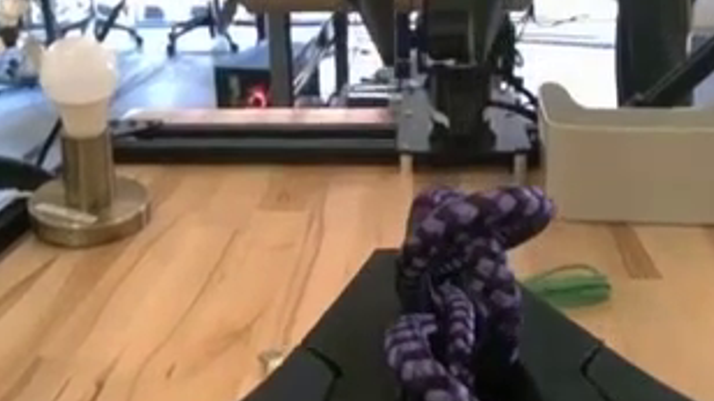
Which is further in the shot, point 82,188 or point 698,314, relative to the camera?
point 82,188

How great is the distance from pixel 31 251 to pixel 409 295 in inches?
22.22

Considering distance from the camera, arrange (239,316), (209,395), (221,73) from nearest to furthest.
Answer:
1. (209,395)
2. (239,316)
3. (221,73)

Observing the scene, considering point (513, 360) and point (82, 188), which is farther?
point (82, 188)

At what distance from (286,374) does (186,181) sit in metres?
0.664

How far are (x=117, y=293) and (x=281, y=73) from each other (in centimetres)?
144.5

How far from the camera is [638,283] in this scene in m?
0.514

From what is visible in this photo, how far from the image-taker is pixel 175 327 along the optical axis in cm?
48.5

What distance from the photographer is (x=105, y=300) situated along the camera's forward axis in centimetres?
51.9

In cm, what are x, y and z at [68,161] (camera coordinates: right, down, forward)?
(-23.0, -3.2, 59.8)

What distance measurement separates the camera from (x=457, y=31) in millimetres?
236

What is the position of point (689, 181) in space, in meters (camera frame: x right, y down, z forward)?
(0.255, -0.015, 0.573)

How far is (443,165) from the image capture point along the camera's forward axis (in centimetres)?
72.4

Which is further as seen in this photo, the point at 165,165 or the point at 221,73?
the point at 221,73

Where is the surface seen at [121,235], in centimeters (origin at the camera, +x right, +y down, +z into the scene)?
(-18.8, 2.7, 60.3)

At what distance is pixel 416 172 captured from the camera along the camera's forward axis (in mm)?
714

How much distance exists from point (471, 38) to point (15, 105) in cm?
432.8

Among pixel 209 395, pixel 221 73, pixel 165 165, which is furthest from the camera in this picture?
pixel 221 73

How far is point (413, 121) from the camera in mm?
760

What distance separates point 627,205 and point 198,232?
0.342 m

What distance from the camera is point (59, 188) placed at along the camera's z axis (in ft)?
2.054

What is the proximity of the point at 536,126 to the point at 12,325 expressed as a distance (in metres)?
0.485

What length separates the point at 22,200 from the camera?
0.635 m
